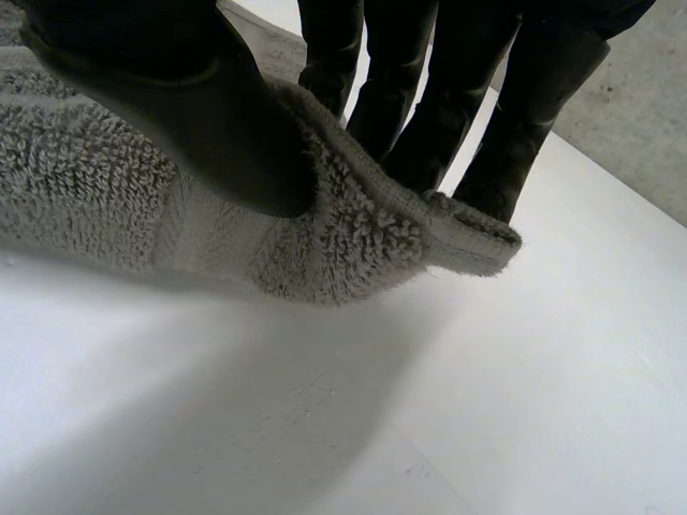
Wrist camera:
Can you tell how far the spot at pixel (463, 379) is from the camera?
Approx. 19.4 cm.
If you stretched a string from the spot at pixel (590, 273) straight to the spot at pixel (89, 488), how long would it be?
Approx. 33.5 cm.
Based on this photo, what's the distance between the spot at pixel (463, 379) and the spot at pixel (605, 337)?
Approx. 13.0 cm.
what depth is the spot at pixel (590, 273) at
Approx. 32.1 cm.
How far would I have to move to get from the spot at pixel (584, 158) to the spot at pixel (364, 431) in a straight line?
Approx. 53.6 cm.
